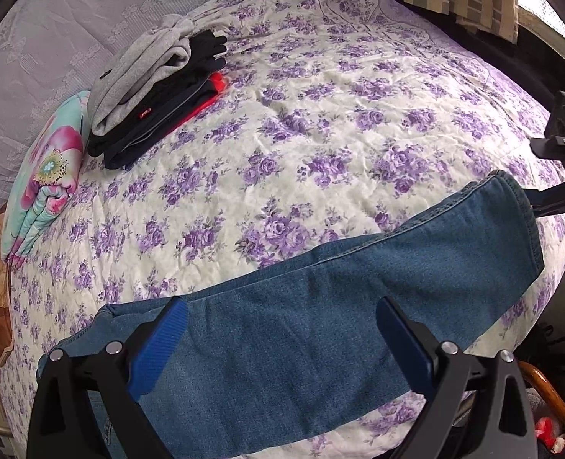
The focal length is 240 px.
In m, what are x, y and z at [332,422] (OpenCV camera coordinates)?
(0.039, 0.147, 0.132)

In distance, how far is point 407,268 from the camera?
161mm

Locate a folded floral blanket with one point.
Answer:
(43,181)

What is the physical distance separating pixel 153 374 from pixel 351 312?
0.449 feet

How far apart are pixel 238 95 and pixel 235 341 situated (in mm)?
372

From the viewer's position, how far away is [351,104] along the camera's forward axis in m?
0.290

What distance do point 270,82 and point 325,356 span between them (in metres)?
0.414

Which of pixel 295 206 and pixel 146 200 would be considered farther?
pixel 146 200

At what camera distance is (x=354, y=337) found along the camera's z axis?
0.152m

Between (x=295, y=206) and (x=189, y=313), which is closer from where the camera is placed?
(x=189, y=313)

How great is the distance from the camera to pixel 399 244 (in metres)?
0.172

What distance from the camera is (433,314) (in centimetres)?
14.0

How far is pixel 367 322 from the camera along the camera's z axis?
6.07 inches

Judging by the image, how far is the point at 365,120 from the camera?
0.888 feet

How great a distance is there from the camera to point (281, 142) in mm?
278

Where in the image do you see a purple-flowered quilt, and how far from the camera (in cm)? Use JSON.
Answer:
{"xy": [323, 108], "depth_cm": 29.7}

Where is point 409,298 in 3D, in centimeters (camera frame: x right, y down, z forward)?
(9.5, 5.1, 15.3)

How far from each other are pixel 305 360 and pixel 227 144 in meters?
0.272

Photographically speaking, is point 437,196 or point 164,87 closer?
point 437,196
